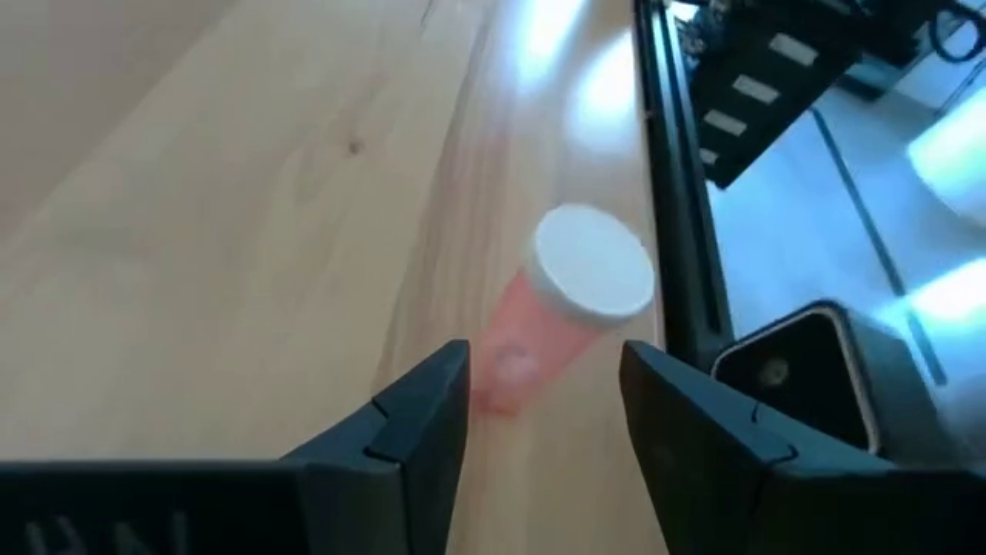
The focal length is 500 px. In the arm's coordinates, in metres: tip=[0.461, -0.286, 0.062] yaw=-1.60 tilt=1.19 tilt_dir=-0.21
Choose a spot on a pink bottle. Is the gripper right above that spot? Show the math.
Pink bottle: pixel (558, 316)
Going straight down, the gripper lands at: (542, 369)
Error right in the picture ≈ -0.004 m
Error up in the picture ≈ 0.002 m
Picture right, in the arm's axes = (cos(yaw), sin(yaw)) = (cos(-1.60), sin(-1.60)) = (-0.029, -1.000)
Picture up, in the arm's axes = (-sin(yaw), cos(yaw)) = (1.000, -0.029)
Move = error right × picture right + error up × picture up = -0.004 × (-0.029, -1.000) + 0.002 × (1.000, -0.029) = (0.002, 0.004) m
Target = tip + move = (0.461, -0.286) + (0.002, 0.004) = (0.463, -0.282) m
Length of the move = √(0.002² + 0.004²) = 0.004 m
Lined up (within 0.02 m)? 0.004 < 0.02, so yes
